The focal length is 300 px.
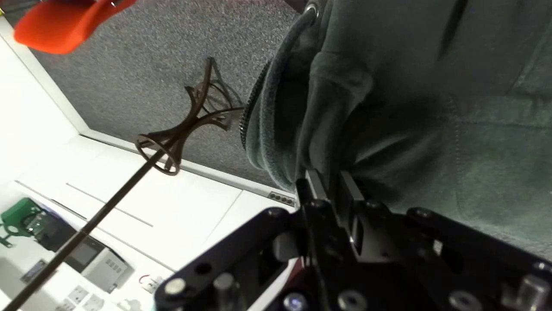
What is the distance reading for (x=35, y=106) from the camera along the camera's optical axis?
2900mm

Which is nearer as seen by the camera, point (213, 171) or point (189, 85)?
point (189, 85)

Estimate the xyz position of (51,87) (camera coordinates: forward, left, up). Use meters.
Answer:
(2.993, 2.230, 0.681)

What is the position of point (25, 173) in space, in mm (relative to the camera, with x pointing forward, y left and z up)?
(2919, 2431, -185)

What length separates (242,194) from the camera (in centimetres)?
222.2

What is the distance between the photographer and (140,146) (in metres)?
1.552

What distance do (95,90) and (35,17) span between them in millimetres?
1917

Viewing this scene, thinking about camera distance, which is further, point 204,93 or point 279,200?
point 279,200

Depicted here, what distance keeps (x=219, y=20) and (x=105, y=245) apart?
1.752 metres

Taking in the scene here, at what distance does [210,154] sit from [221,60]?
3.155 ft

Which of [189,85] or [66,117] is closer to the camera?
[189,85]

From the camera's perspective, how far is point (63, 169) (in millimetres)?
2895

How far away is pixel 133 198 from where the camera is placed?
2.394 metres

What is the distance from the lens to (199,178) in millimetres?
2438

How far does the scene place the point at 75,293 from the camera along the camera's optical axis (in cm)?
202.7

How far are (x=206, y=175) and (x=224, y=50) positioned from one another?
1.210 metres

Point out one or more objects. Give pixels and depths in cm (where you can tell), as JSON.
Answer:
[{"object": "dark wooden coat stand", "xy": [116, 198], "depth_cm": 134.5}, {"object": "dark grey-green hooded jacket", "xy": [423, 99]}]

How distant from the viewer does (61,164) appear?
9.703 ft
